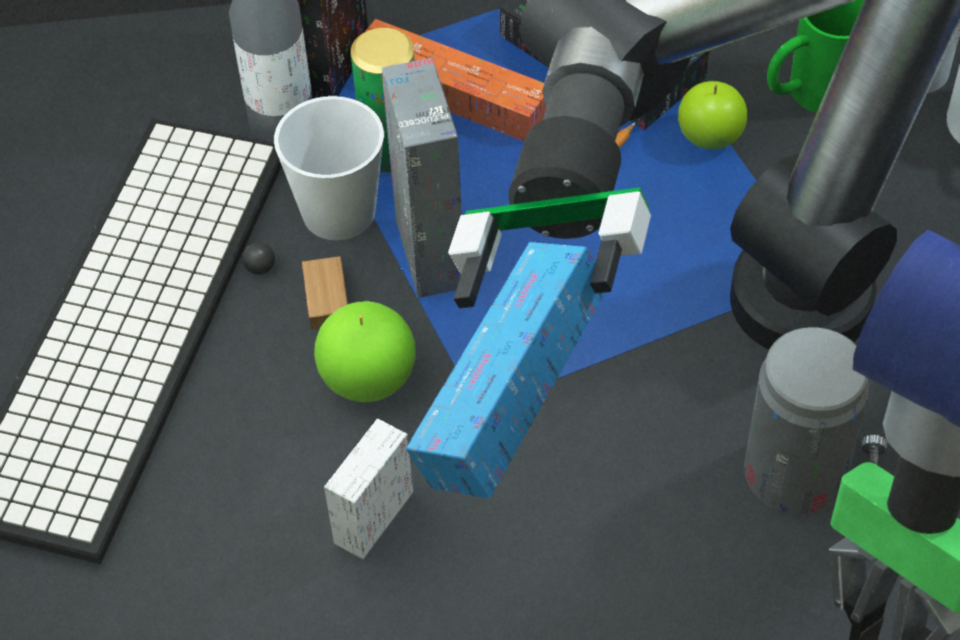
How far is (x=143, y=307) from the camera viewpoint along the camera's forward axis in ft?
5.086

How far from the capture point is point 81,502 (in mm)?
1439

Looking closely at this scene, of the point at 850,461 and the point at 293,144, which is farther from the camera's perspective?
the point at 293,144

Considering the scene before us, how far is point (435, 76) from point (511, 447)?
1.329ft

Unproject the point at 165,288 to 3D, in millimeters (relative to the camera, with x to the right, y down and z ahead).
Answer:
(-264, -26, 1562)

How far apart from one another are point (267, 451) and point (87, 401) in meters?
0.152

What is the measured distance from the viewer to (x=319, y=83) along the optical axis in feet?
5.527

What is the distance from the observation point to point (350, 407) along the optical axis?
1506 millimetres

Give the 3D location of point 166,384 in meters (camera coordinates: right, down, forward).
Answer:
(-0.254, 0.052, 1.507)

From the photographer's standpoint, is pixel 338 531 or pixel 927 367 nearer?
pixel 927 367

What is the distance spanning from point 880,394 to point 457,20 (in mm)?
555

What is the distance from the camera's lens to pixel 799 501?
1.413 meters

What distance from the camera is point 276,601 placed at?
140.2cm

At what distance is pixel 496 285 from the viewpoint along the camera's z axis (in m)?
1.575

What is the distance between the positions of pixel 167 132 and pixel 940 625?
853 millimetres

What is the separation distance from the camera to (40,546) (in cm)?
142.7
